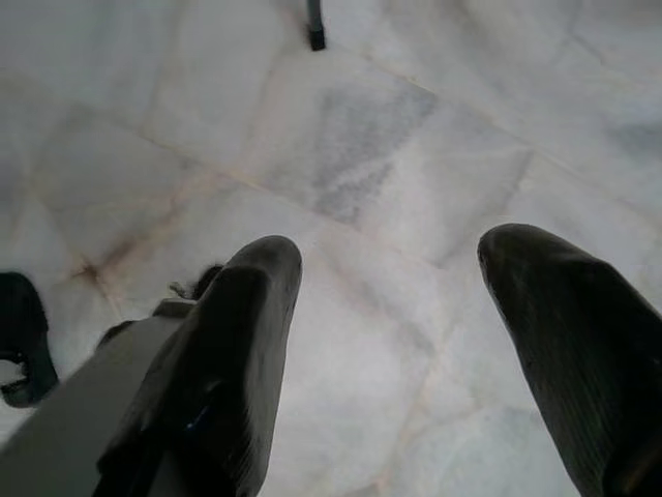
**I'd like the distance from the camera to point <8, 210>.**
59.3cm

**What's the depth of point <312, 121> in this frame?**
63.1cm

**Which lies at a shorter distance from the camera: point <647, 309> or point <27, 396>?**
point <647, 309>

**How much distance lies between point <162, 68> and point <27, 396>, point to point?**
51.2cm

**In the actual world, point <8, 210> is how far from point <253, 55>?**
42.1cm

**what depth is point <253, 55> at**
62.2cm

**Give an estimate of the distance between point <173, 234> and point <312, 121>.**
26.8cm

